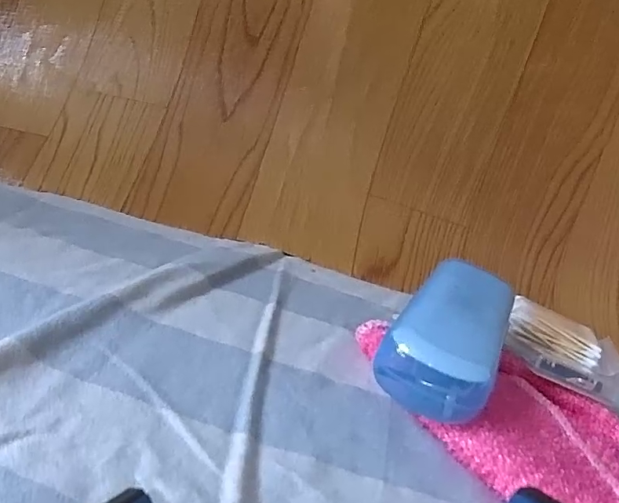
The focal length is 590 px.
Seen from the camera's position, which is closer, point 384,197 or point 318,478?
point 318,478

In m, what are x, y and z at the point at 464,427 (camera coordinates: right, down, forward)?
(0.065, 0.073, 0.231)

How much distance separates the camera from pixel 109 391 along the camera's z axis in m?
0.210

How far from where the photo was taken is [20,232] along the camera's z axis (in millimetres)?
322

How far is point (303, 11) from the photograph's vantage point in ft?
1.428

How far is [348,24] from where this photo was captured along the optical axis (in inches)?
17.08

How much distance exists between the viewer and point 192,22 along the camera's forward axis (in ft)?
1.459

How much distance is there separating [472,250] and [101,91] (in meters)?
0.331

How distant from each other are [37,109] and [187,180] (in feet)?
0.499

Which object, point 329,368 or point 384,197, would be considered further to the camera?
point 384,197

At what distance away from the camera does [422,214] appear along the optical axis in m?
0.461

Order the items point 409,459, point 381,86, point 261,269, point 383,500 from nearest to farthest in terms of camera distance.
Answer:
point 383,500 → point 409,459 → point 261,269 → point 381,86

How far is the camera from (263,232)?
1.450 feet

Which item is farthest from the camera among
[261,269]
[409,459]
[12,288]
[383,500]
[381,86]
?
[381,86]

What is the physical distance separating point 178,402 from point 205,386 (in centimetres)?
1.8

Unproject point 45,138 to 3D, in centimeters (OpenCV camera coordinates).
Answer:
(-21.7, -10.1, 44.5)

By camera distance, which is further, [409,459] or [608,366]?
[608,366]

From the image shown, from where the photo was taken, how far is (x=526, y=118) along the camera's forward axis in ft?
1.441

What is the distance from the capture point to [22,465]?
0.161m

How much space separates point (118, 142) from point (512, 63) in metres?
0.314

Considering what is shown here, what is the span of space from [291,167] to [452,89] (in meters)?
0.140

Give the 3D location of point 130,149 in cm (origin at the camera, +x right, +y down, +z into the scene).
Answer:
(-14.1, -8.4, 44.7)

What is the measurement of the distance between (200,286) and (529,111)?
0.294 meters
